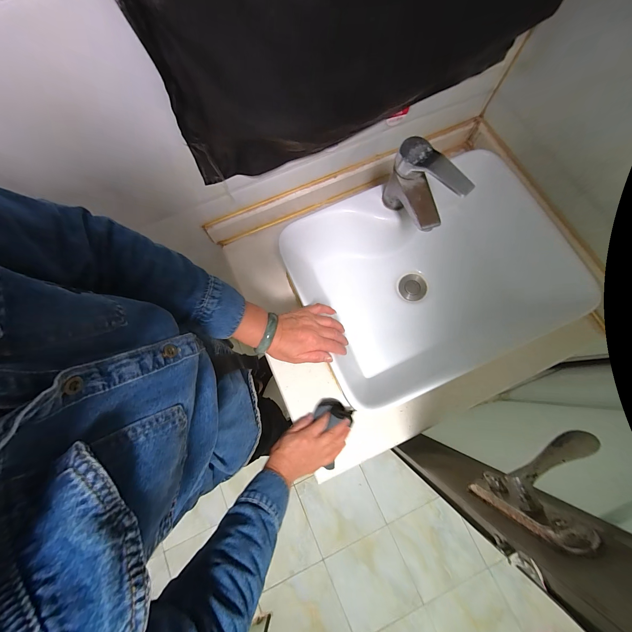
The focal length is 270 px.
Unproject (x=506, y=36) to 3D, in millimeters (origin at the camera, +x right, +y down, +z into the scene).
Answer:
(316, -465, 445)

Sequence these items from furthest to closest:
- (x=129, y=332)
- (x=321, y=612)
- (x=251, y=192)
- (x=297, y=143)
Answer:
1. (x=321, y=612)
2. (x=251, y=192)
3. (x=297, y=143)
4. (x=129, y=332)

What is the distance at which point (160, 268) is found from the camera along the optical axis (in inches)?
12.46

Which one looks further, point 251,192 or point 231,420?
point 251,192

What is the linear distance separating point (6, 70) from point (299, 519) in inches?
55.82

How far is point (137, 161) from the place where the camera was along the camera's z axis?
411mm

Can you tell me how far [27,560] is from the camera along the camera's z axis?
0.14 meters

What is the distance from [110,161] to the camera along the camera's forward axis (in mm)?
396

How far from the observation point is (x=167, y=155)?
1.362 feet

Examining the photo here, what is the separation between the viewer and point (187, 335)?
0.912 ft

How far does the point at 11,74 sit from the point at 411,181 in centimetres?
49.9

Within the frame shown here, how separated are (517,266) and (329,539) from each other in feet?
4.04

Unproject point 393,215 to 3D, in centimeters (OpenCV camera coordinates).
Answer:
(14.8, -19.1, 51.2)

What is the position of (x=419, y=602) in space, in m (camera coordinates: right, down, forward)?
(0.411, 1.143, 1.068)

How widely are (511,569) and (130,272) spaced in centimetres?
161.3

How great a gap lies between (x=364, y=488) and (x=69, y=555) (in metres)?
1.25

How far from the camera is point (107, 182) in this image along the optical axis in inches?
16.50

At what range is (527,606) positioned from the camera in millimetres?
1002

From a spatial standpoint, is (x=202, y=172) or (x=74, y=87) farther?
(x=202, y=172)

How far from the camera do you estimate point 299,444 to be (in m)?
0.48

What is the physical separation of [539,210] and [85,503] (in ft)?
2.47

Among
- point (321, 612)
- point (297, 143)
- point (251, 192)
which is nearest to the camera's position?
point (297, 143)

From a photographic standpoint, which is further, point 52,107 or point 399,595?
point 399,595
